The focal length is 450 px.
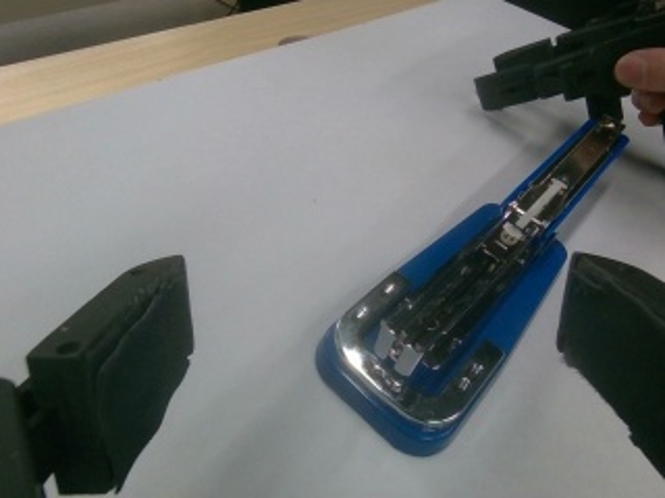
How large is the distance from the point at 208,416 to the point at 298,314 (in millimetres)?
52

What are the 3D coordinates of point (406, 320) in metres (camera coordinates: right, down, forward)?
(0.024, 0.023, 0.147)

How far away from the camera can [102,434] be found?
0.06 m

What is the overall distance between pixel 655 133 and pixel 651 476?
276 mm

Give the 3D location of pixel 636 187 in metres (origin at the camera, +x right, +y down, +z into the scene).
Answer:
(0.194, -0.039, 0.286)

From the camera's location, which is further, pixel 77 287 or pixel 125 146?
pixel 125 146

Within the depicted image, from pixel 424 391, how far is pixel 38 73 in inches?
13.06

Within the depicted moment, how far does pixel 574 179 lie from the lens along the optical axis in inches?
8.77

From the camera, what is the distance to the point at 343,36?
37.5 centimetres

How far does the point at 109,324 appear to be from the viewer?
67mm

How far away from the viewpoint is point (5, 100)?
285 millimetres

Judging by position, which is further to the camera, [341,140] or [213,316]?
[341,140]

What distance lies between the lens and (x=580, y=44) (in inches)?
11.51

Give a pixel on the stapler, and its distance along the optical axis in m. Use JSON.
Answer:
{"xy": [456, 324], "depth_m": 0.158}

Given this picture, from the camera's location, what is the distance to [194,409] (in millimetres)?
153

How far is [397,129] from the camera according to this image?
0.29 meters

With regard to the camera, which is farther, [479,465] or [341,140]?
[341,140]

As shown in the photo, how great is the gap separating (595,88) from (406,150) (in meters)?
0.11
